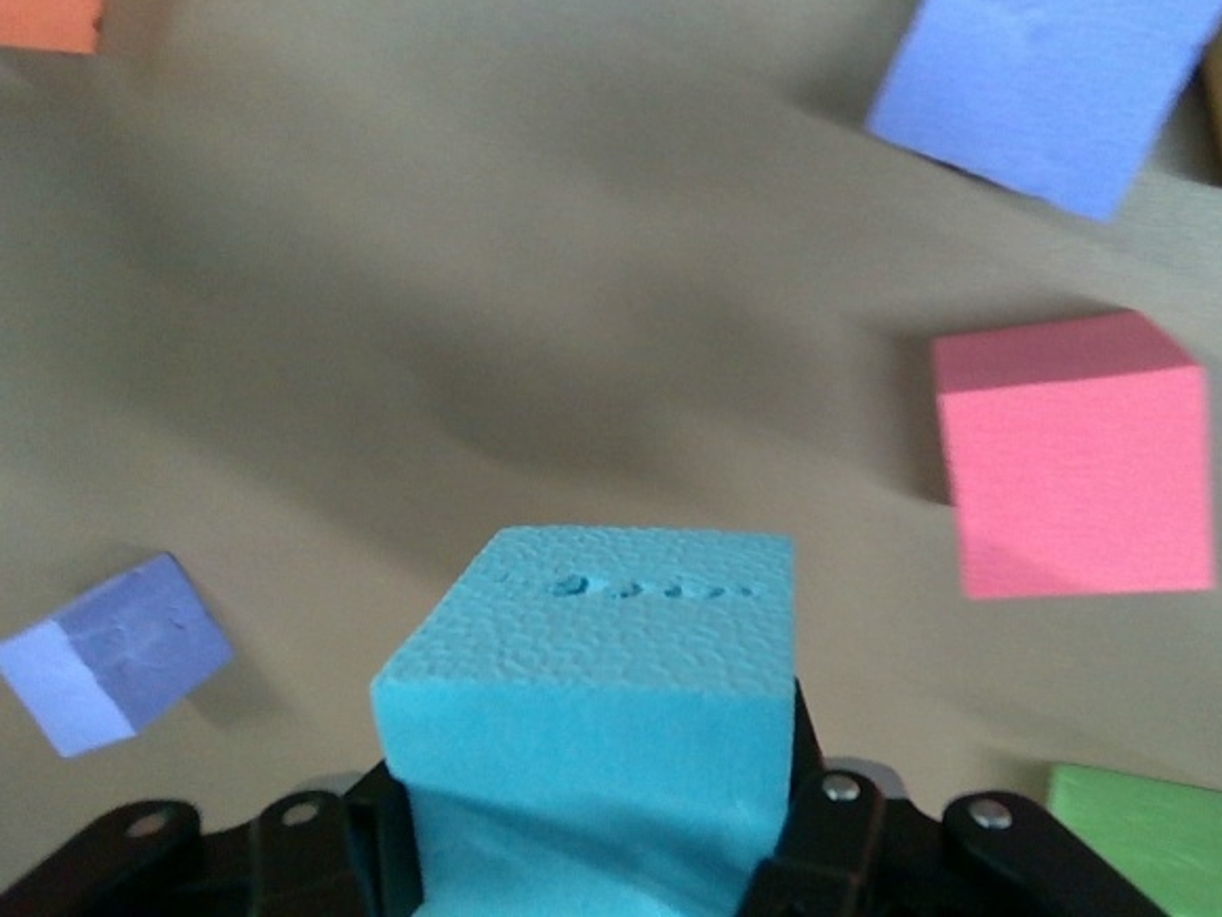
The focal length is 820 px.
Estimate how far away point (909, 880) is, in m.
0.103
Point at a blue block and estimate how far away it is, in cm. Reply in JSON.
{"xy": [592, 697], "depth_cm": 10.9}
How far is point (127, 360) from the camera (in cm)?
36.2
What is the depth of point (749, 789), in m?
0.110
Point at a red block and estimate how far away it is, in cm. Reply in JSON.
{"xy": [1073, 455], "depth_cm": 20.6}
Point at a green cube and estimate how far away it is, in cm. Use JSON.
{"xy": [1168, 842], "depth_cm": 26.1}
